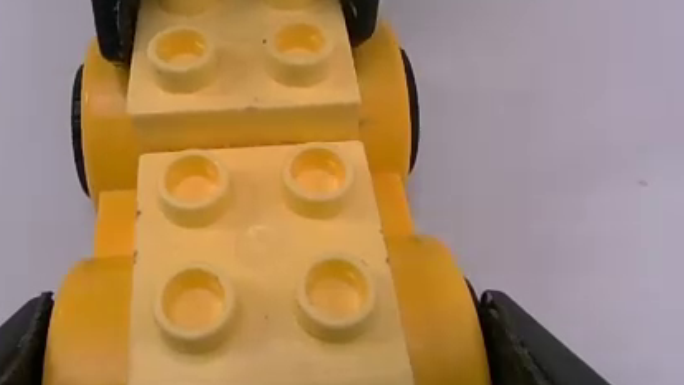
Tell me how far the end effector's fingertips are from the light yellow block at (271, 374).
Approx. 2.0 centimeters.
